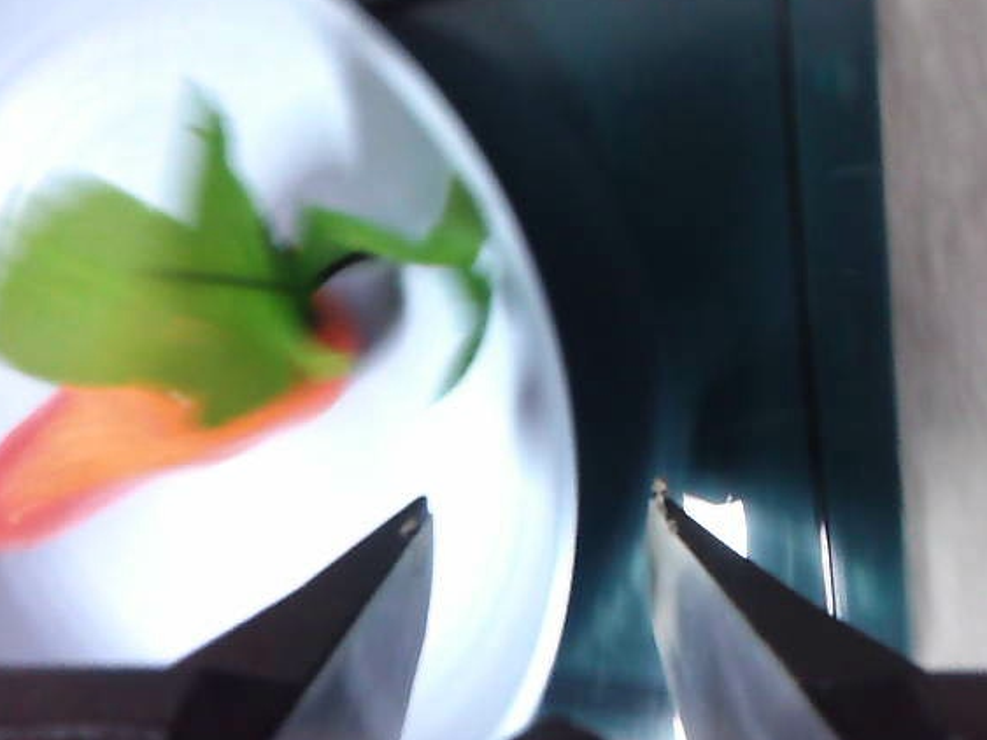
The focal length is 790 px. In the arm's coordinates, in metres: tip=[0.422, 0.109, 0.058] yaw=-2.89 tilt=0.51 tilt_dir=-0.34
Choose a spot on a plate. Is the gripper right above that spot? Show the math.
Plate: pixel (93, 37)
Going straight down, the gripper lands at: (580, 530)
Offset right in the image ≈ -0.122 m
Offset up in the image ≈ 0.096 m
Image right, in the arm's axes = (cos(yaw), sin(yaw)) = (cos(-2.89), sin(-2.89)) = (-0.969, -0.249)
Image up, in the arm's axes = (-sin(yaw), cos(yaw)) = (0.249, -0.969)
Move = offset right × image right + offset up × image up = -0.122 × (-0.969, -0.249) + 0.096 × (0.249, -0.969) = (0.142, -0.063) m
Goal = tip + move = (0.422, 0.109) + (0.142, -0.063) = (0.564, 0.046) m
Length of the move = √(0.142² + (-0.063)²) = 0.155 m
Lined up (within 0.02 m)? 0.155 ≥ 0.02, so no
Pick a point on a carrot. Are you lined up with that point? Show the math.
Carrot: pixel (93, 441)
Going straight down, the gripper lands at: (580, 530)
Offset right in the image ≈ -0.115 m
Offset up in the image ≈ 0.006 m
Image right, in the arm's axes = (cos(yaw), sin(yaw)) = (cos(-2.89), sin(-2.89)) = (-0.969, -0.249)
Image up, in the arm's axes = (-sin(yaw), cos(yaw)) = (0.249, -0.969)
Move = offset right × image right + offset up × image up = -0.115 × (-0.969, -0.249) + 0.006 × (0.249, -0.969) = (0.113, 0.023) m
Goal = tip + move = (0.422, 0.109) + (0.113, 0.023) = (0.535, 0.132) m
Length of the move = √(0.113² + 0.023²) = 0.115 m
Lined up (within 0.02 m)? 0.115 ≥ 0.02, so no
